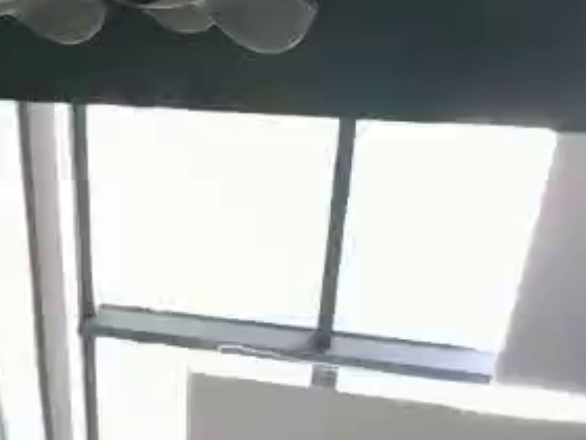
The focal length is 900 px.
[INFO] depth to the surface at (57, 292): 3.02 m
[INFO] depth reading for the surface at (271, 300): 3.06 m
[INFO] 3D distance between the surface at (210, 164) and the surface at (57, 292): 0.71 m
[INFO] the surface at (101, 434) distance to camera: 3.51 m
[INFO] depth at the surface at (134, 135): 2.83 m
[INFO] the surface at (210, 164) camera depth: 2.83 m
